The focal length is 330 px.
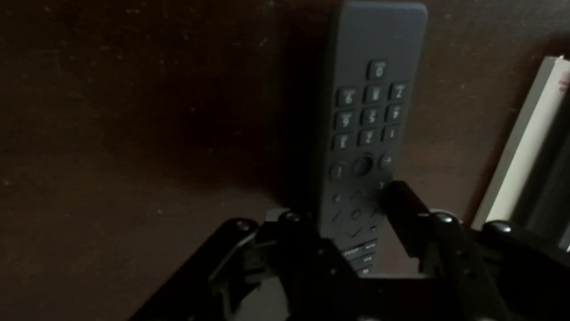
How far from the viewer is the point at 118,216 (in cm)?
14.5

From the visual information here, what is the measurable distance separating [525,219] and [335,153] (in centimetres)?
17.1

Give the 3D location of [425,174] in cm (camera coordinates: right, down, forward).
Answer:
(8.5, 0.8, 20.0)

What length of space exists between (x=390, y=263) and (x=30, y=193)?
204mm

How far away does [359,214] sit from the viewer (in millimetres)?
162

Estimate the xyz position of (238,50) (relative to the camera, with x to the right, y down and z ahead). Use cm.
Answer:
(-2.0, -4.6, 13.5)

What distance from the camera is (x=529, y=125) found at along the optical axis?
8.00 inches

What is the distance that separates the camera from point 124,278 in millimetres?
157

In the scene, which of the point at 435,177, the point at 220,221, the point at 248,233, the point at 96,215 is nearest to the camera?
the point at 248,233

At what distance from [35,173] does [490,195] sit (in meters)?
0.26

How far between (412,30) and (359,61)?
2.6 cm

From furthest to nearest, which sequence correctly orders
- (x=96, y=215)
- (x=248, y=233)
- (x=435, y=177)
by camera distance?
(x=435, y=177)
(x=96, y=215)
(x=248, y=233)

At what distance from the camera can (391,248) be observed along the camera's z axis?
217 millimetres

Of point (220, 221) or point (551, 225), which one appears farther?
point (551, 225)

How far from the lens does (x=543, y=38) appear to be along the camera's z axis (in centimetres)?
18.9

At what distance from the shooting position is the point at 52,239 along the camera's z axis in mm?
139

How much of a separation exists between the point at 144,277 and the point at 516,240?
15.9 cm

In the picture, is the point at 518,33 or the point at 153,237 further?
the point at 518,33

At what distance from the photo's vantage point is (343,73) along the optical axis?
0.13 meters

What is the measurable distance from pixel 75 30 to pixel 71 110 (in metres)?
0.03

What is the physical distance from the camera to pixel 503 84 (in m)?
0.19

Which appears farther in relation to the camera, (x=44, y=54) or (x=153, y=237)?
(x=153, y=237)

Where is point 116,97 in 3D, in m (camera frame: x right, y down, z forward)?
(-0.066, -0.025, 0.127)
